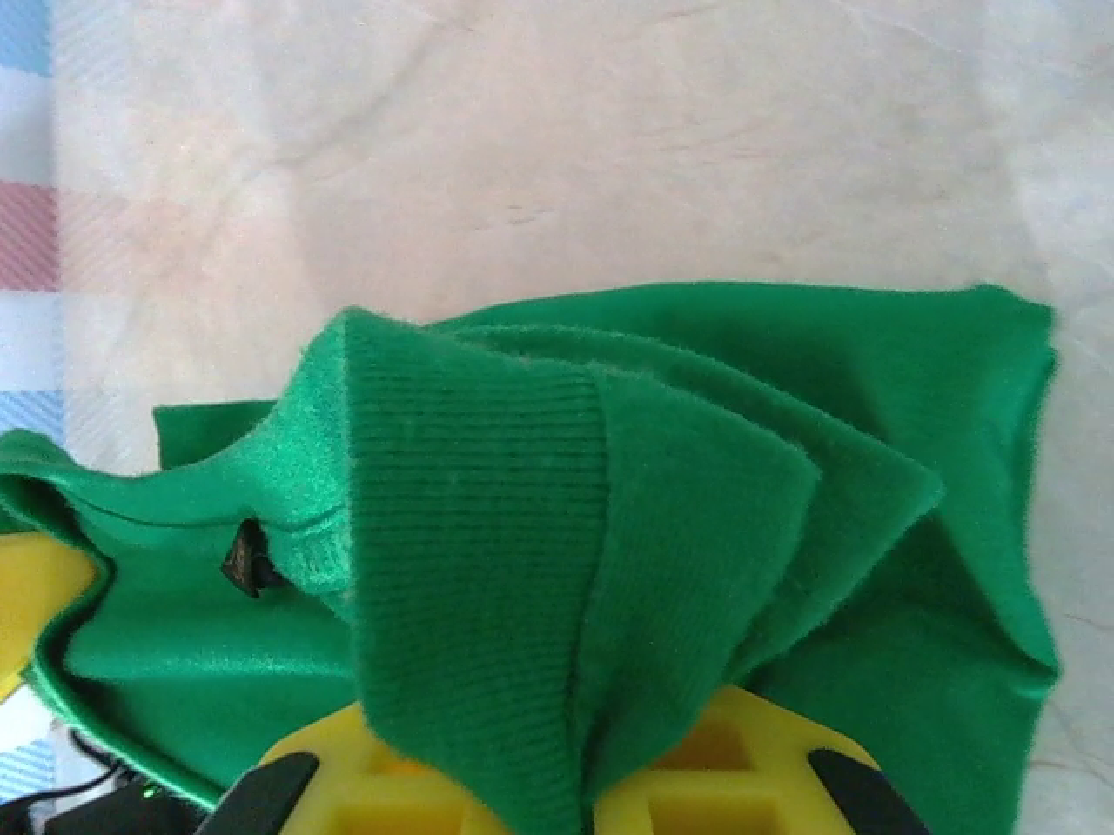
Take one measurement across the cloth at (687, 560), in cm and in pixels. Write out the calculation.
Real size ~ 20.4 cm
Endpoints: (100, 560), (1024, 560)
Size in pixels = 1024 - 100 = 924 px
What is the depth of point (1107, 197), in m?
0.114
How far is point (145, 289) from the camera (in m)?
0.414
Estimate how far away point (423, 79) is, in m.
0.229
